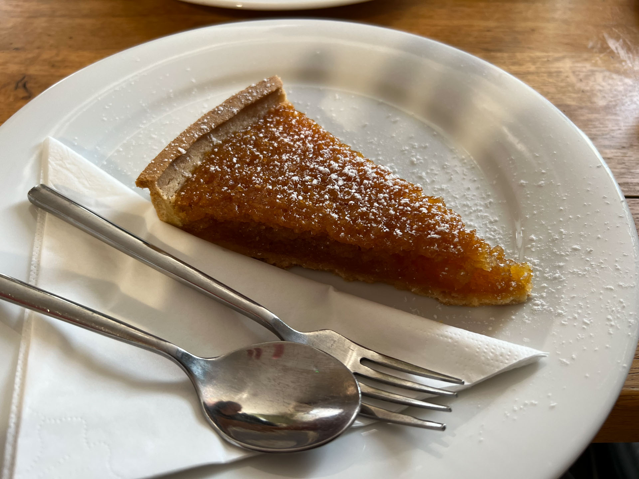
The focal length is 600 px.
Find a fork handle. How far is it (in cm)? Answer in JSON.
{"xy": [156, 257], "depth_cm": 20.6}
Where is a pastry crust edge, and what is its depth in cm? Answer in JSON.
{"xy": [203, 143], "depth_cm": 24.2}
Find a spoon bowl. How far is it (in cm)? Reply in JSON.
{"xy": [276, 396], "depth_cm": 18.1}
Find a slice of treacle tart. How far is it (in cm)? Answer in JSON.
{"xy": [319, 204], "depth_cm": 22.4}
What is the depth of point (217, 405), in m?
0.181
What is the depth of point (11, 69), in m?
0.288
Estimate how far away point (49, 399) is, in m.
0.177
